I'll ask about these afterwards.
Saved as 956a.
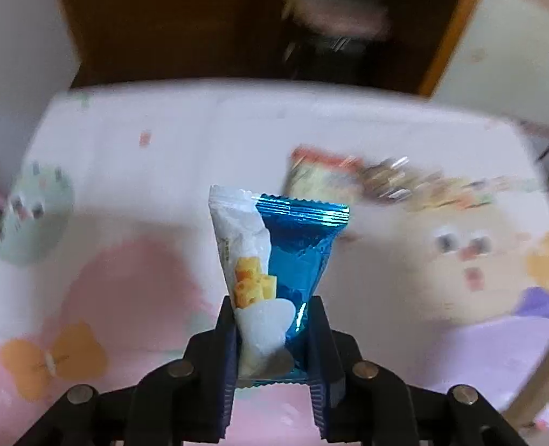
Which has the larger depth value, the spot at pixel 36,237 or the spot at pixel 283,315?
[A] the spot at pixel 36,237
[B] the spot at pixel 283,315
[A]
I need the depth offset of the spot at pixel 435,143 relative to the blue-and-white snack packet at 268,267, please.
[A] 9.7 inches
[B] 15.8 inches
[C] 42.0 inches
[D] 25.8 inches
[A]
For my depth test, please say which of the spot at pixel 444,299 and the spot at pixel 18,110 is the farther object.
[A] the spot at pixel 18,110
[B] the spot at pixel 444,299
[A]
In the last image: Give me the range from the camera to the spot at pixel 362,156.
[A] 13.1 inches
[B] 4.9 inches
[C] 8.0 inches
[A]
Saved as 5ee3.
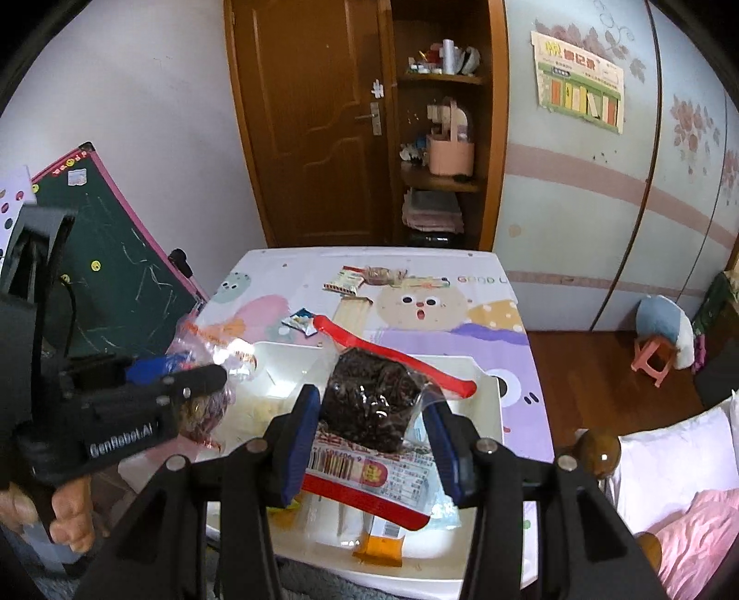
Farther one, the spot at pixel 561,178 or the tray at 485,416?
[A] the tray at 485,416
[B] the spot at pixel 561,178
[B]
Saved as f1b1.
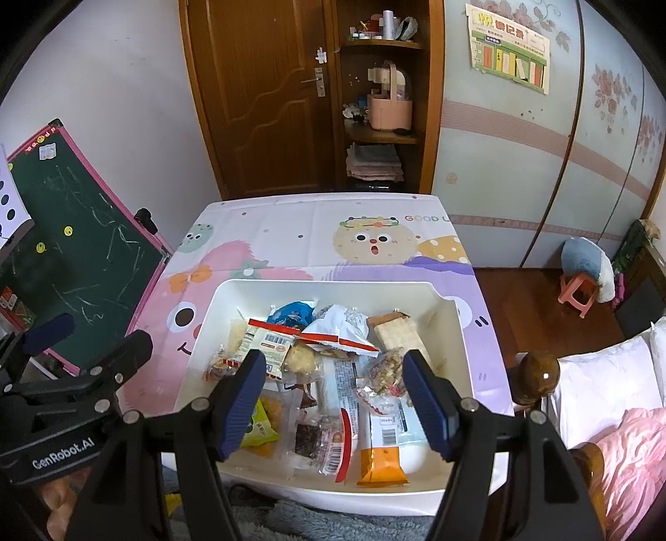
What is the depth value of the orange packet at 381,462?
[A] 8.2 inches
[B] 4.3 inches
[A]
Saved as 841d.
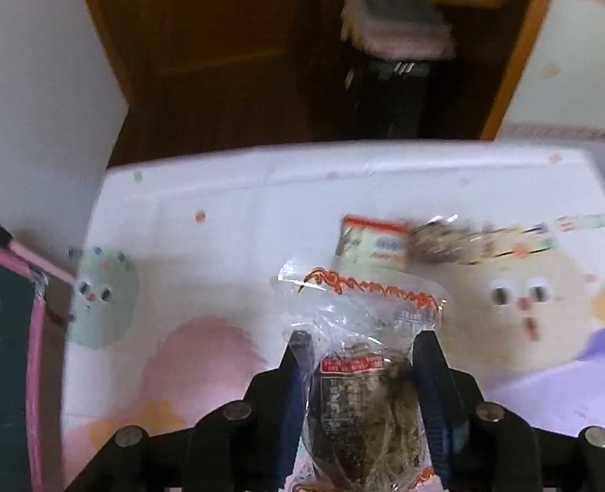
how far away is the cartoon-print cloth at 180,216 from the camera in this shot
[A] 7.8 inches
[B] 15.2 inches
[B]
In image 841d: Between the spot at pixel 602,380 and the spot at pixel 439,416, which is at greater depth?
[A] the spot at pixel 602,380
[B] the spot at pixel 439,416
[A]
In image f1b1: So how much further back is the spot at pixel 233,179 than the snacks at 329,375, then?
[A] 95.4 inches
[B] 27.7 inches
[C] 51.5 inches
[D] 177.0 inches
[C]
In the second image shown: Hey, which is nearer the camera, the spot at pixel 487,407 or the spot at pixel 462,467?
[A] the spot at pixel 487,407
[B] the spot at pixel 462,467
[B]
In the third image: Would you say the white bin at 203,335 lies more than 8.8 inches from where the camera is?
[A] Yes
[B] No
[A]
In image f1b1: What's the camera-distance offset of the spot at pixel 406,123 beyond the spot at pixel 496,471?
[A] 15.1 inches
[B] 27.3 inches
[B]
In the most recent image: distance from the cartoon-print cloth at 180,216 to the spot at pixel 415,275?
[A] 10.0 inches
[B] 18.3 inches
[A]
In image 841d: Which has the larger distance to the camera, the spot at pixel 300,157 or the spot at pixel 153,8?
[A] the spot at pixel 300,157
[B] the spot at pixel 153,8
[B]
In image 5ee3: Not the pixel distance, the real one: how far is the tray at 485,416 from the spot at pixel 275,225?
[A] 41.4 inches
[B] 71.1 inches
[B]
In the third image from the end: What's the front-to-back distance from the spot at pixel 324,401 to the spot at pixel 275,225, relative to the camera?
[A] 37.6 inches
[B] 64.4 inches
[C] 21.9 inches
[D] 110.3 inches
[B]
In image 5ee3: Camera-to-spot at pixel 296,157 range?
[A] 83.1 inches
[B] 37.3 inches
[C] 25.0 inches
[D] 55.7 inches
[D]
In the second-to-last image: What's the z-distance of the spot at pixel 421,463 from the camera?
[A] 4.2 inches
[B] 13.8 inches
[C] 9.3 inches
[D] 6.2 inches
[C]
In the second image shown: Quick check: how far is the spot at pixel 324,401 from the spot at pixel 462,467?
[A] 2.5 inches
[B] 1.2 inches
[A]
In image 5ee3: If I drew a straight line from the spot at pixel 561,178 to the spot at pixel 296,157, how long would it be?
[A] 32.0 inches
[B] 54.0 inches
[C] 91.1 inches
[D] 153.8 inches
[B]
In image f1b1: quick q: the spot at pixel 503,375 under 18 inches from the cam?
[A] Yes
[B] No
[A]
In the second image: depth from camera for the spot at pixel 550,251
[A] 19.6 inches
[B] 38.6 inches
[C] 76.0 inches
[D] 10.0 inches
[B]
